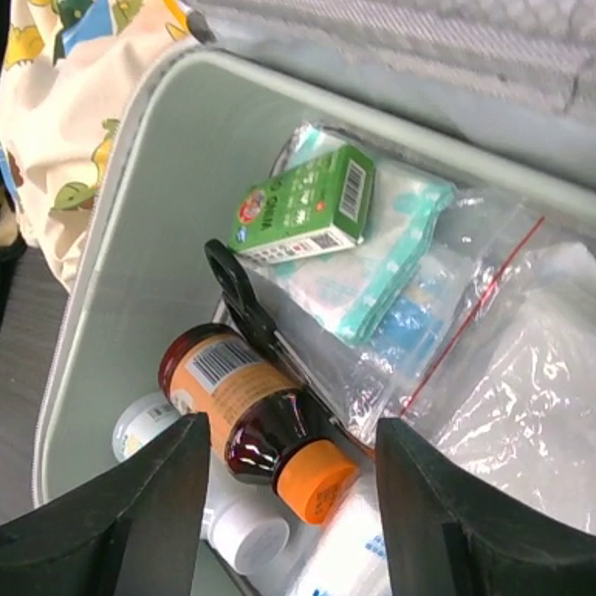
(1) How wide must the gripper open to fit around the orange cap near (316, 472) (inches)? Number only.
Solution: 1.1
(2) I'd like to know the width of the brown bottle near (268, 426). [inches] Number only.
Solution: 1.6
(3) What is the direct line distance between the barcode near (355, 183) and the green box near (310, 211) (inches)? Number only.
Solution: 0.7
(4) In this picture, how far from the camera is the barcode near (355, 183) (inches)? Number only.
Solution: 8.5
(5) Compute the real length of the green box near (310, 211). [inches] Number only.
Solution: 2.4
